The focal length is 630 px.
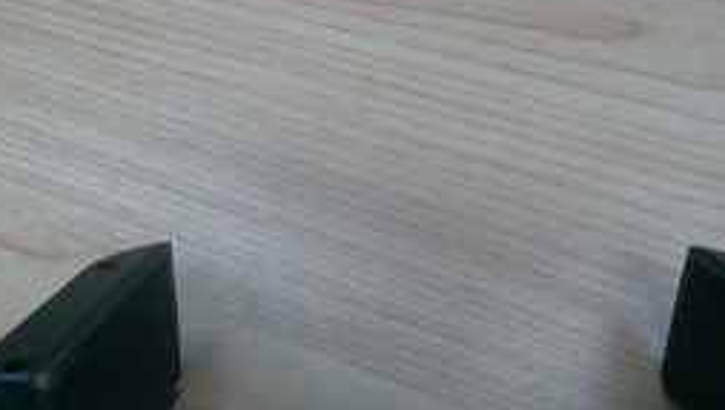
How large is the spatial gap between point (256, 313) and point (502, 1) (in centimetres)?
9.1

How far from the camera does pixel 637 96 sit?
13.0cm

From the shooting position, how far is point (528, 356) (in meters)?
0.101

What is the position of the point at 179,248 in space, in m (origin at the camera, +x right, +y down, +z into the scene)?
(-0.033, 0.008, 0.112)

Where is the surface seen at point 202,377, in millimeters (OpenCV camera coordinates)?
(-26, 28, 99)

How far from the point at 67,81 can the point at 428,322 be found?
9.1 centimetres

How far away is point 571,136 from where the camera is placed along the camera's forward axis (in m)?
0.124

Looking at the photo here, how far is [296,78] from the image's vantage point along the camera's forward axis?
0.436 ft

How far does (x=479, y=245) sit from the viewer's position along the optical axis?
11.2 cm

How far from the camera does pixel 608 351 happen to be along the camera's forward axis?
0.101m

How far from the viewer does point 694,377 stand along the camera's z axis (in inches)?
3.28

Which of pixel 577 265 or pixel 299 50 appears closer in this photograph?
pixel 577 265

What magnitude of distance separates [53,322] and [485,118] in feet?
0.298

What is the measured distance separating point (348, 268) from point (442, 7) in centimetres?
6.8

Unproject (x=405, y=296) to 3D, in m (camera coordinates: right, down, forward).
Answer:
(0.007, 0.016, 0.107)

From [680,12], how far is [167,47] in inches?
4.48

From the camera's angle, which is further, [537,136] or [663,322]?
[537,136]

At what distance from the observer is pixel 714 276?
0.080m

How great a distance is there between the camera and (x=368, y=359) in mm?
101

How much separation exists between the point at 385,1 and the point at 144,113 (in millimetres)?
59
